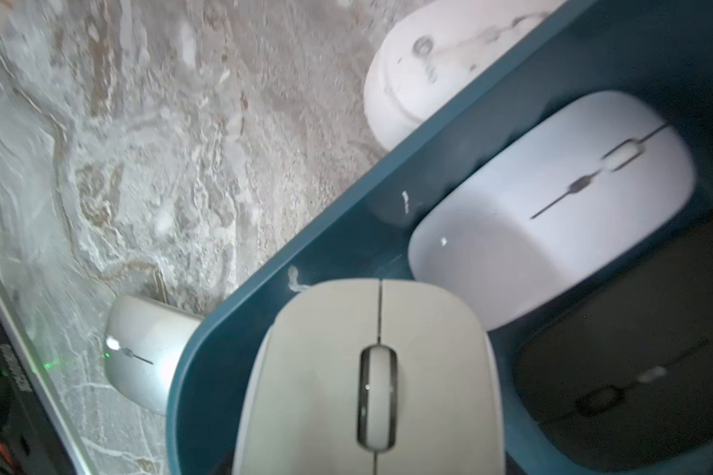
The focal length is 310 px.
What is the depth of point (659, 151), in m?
0.105
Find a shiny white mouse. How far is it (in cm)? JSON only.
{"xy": [149, 330], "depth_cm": 17.9}
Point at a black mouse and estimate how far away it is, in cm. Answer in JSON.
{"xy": [687, 348], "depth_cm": 10.3}
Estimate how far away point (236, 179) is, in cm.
19.1
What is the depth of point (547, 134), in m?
0.114
